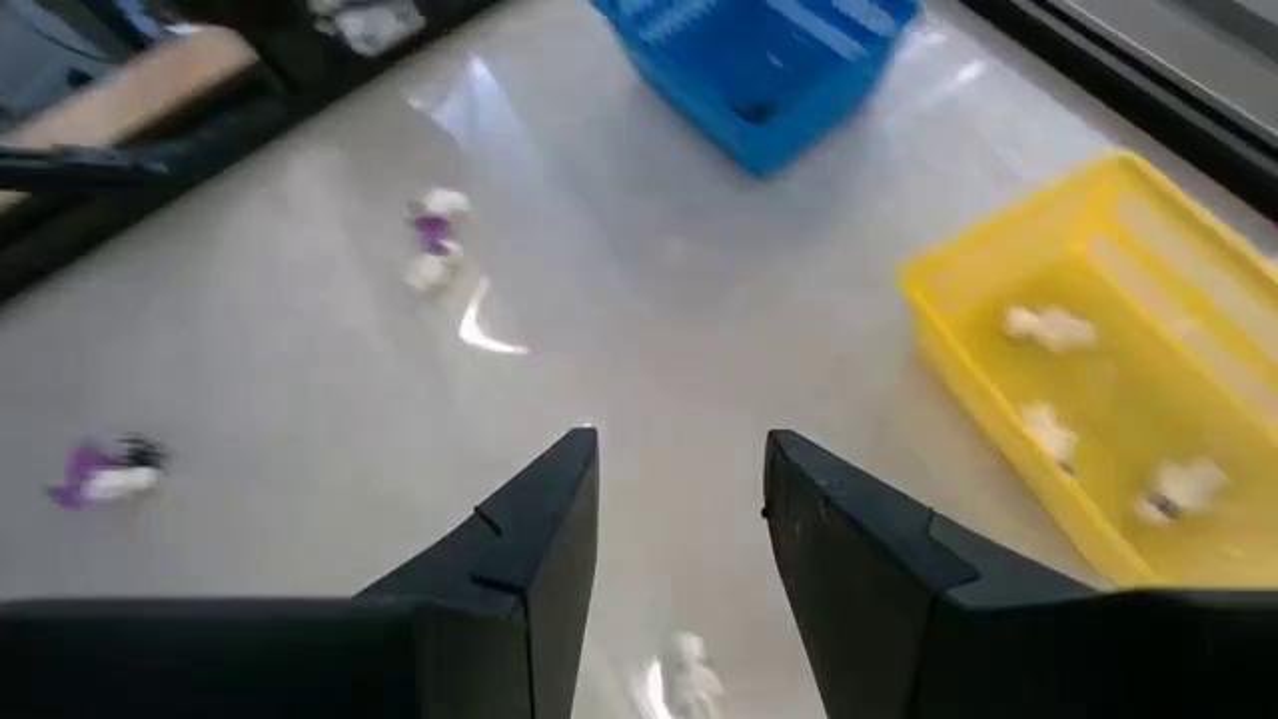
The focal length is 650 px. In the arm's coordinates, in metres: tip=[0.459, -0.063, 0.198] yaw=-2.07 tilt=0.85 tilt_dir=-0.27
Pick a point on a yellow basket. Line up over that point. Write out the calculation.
Yellow basket: pixel (1111, 250)
Spot straight below the gripper: (774, 594)
Offset right in the image ≈ 0.161 m
Offset up in the image ≈ 0.138 m
Image right, in the arm's axes = (cos(yaw), sin(yaw)) = (cos(-2.07), sin(-2.07)) = (-0.479, -0.878)
Image up, in the arm's axes = (-sin(yaw), cos(yaw)) = (0.878, -0.479)
Move = offset right · image right + offset up · image up = 0.161 · (-0.479, -0.878) + 0.138 · (0.878, -0.479) = (0.044, -0.207) m
Target = tip + move = (0.459, -0.063) + (0.044, -0.207) = (0.503, -0.270) m
Length of the move = √(0.044² + (-0.207)²) = 0.212 m
Lined up already (within 0.02 m)? 0.212 ≥ 0.02, so no
